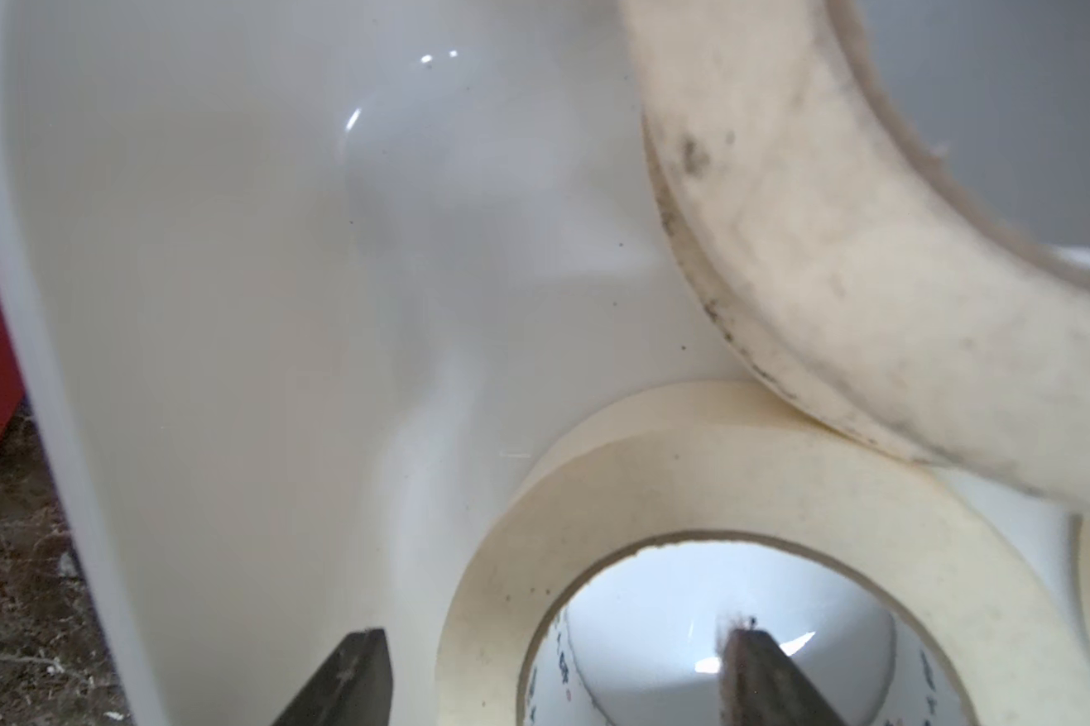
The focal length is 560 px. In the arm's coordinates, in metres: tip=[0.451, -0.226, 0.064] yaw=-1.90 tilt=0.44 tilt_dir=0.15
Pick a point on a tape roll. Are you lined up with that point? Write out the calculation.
Tape roll: pixel (696, 461)
Where the gripper would land: (572, 610)
Error right in the picture ≈ 0.023 m
Error up in the picture ≈ 0.029 m
Picture right, in the arm's axes = (cos(yaw), sin(yaw)) = (cos(-1.90), sin(-1.90)) = (-0.323, -0.946)
Picture up, in the arm's axes = (-sin(yaw), cos(yaw)) = (0.946, -0.323)
Move = error right × picture right + error up × picture up = 0.023 × (-0.323, -0.946) + 0.029 × (0.946, -0.323) = (0.020, -0.031) m
Goal = tip + move = (0.451, -0.226) + (0.020, -0.031) = (0.471, -0.257) m
Length of the move = √(0.020² + (-0.031)²) = 0.037 m
Lined up (within 0.02 m)? 0.037 ≥ 0.02, so no
